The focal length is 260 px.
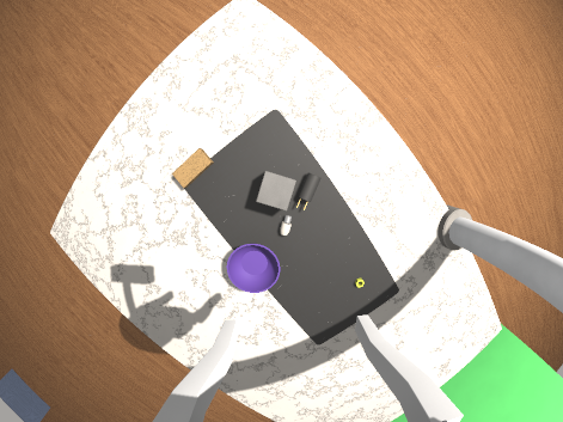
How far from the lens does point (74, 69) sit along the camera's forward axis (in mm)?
911

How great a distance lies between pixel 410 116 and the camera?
1022mm

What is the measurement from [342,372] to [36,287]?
1.916 metres

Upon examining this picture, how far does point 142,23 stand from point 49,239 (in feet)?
4.251

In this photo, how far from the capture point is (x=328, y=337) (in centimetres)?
49.9

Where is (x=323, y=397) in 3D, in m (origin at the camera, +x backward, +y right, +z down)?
(-0.536, 0.114, 0.483)

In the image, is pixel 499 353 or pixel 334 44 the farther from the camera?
pixel 334 44

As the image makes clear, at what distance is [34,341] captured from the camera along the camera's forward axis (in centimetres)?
118.8

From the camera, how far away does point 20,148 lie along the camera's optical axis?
3.138 ft

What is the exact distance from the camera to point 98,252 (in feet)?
1.487

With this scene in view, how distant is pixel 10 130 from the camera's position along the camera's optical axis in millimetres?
927

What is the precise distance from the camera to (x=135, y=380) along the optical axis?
1237 millimetres

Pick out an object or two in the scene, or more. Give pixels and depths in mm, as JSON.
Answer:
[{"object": "box", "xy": [193, 167], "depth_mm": 412}, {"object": "block", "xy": [276, 190], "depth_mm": 394}, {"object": "bowl", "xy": [254, 268], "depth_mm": 463}, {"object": "plug", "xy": [286, 225], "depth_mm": 437}]

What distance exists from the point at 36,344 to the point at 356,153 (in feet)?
8.445

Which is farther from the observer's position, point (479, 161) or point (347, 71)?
point (479, 161)

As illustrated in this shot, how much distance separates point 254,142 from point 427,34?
4.063 ft

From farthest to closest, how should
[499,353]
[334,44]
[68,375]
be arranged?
[68,375]
[334,44]
[499,353]

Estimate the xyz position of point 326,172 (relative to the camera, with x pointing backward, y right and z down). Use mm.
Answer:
(-442, 80, -68)
